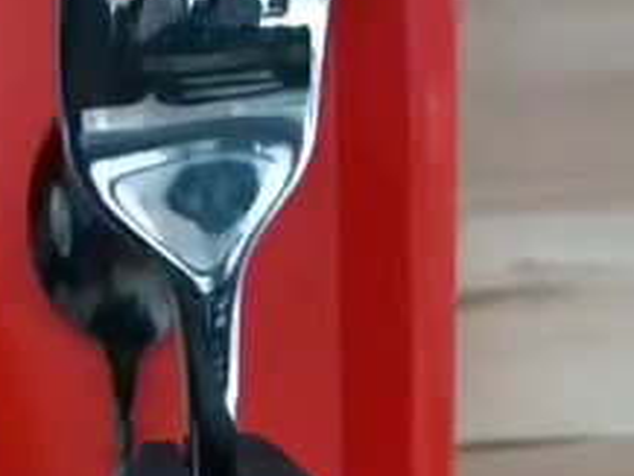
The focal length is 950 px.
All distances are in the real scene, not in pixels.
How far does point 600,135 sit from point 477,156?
2.7cm

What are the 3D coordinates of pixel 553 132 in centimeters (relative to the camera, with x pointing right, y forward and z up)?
(5.1, 23.4, 2.3)

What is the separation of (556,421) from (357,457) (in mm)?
50

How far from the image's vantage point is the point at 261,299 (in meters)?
0.23

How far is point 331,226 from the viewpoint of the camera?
226 mm

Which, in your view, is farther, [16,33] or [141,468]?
[16,33]

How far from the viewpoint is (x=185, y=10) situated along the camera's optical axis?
104 mm

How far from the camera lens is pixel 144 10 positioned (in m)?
0.10

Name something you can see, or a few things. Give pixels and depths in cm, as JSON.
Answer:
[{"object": "fork", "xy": [203, 65], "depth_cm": 10.5}]

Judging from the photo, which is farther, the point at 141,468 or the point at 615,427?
the point at 615,427

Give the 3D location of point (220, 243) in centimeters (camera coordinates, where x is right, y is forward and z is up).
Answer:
(-1.1, 10.6, -0.1)

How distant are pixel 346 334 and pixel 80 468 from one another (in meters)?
0.07

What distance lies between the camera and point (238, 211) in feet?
0.35

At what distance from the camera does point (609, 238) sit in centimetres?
24.0

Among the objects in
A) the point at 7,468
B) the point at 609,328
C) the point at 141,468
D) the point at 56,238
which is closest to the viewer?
the point at 141,468

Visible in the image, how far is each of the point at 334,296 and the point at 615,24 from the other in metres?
0.09

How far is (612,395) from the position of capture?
247 millimetres

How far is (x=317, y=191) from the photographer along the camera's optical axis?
0.736 ft
